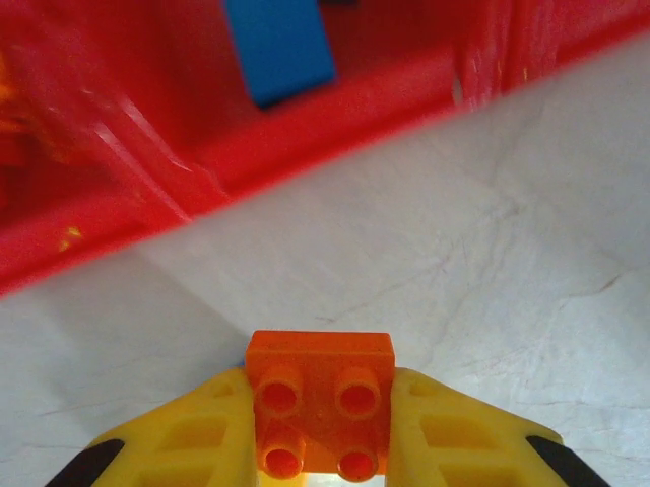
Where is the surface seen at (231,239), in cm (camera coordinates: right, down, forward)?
(-4.0, -0.2, 18.2)

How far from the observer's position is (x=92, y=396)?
0.194 metres

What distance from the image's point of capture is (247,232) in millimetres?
182

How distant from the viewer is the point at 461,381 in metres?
0.185

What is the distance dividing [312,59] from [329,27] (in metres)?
0.038

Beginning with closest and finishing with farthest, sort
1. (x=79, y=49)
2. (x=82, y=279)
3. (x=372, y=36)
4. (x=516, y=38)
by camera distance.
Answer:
1. (x=79, y=49)
2. (x=516, y=38)
3. (x=372, y=36)
4. (x=82, y=279)

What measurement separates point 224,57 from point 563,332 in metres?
0.194

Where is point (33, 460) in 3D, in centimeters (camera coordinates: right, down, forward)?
(-14.4, 10.8, 19.9)

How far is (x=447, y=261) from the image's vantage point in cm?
17.9

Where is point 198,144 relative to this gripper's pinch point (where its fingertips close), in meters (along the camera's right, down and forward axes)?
(-0.041, -0.069, 0.041)

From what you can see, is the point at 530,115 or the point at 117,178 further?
the point at 530,115

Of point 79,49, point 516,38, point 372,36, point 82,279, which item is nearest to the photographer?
point 79,49

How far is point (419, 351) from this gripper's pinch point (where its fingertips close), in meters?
0.103

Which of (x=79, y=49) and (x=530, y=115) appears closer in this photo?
(x=79, y=49)

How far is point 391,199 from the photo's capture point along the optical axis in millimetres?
177

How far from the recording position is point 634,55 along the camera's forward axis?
0.166 meters

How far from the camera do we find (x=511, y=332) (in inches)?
7.13

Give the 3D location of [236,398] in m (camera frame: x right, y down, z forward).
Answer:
(-0.016, 0.029, 0.076)

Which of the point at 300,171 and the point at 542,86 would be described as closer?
the point at 300,171

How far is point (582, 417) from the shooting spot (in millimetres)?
184

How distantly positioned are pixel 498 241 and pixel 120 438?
0.535ft

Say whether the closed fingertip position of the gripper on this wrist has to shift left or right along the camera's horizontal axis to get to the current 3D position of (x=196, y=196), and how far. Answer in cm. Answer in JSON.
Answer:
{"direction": "left", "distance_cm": 4.4}

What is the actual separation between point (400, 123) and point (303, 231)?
65 mm

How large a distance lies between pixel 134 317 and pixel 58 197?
0.208 ft

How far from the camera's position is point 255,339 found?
0.088 metres

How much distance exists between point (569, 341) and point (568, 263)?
0.036 m

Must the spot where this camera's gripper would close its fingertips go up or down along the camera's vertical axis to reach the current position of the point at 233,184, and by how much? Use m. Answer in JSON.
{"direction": "up", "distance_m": 0.057}
